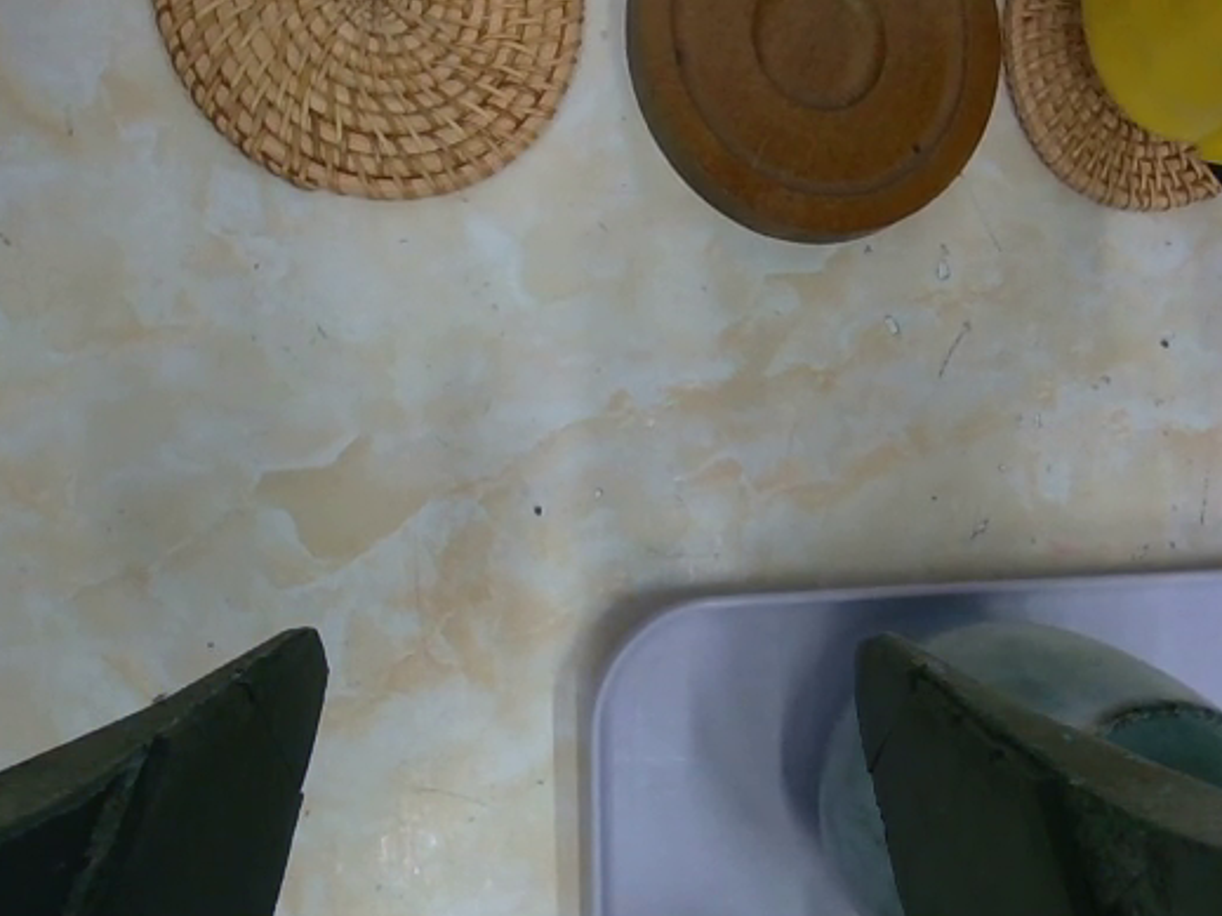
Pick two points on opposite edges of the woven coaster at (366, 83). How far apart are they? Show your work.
Real span ≈ 9.4 cm
Edge pixels: (187, 85), (566, 85)
Apparent span = 566 - 187 = 379 px
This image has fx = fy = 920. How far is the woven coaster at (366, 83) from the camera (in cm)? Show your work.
Depth = focal length * real span / apparent span = 920 * 9.4 / 379 = 22.8 cm
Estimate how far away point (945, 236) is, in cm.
27.3
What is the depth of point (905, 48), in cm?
25.7
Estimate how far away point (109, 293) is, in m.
0.222
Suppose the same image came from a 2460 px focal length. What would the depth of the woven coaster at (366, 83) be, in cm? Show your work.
Depth = focal length * real span / apparent span = 2460 * 9.4 / 379 = 61.0 cm
